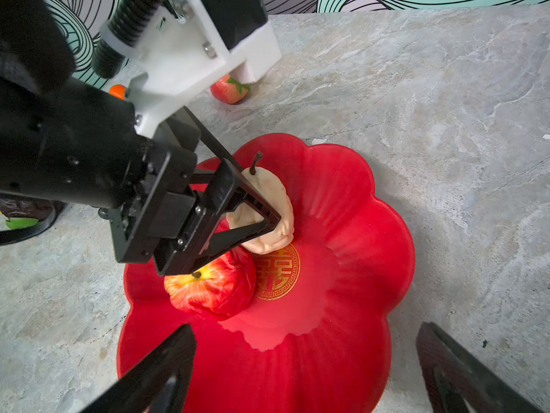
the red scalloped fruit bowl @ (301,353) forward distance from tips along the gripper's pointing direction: 5.6 cm
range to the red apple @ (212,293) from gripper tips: 11.2 cm
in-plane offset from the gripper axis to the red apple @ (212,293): Left 7.2 cm, down 5.1 cm
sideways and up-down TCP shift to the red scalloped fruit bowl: Left 0.1 cm, down 9.8 cm
